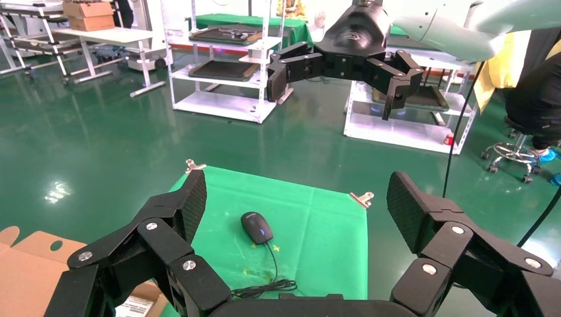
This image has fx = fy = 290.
Q1. what's the real distance the mouse at x=257, y=228 to the spot at x=225, y=149
Options: 2943 mm | 1693 mm
A1. 1693 mm

Q2. Which has the larger distance to the camera, the spot at x=497, y=280 or the mouse at x=257, y=228?
Options: the mouse at x=257, y=228 | the spot at x=497, y=280
A2. the mouse at x=257, y=228

Q3. For the log: distance between the spot at x=497, y=280 and the spot at x=109, y=261?
Options: 78 mm | 47 mm | 128 mm
A3. 128 mm

Q4. Depth reading at the spot at x=225, y=149?
Options: 2337 mm | 853 mm | 3868 mm | 1412 mm
A4. 2337 mm

Q5. Distance of the spot at x=488, y=250 from the lens?
Options: 100 mm | 173 mm
A5. 100 mm

Q6. What's the camera depth reading for the spot at x=468, y=273?
Options: 101 mm | 57 mm
A6. 101 mm

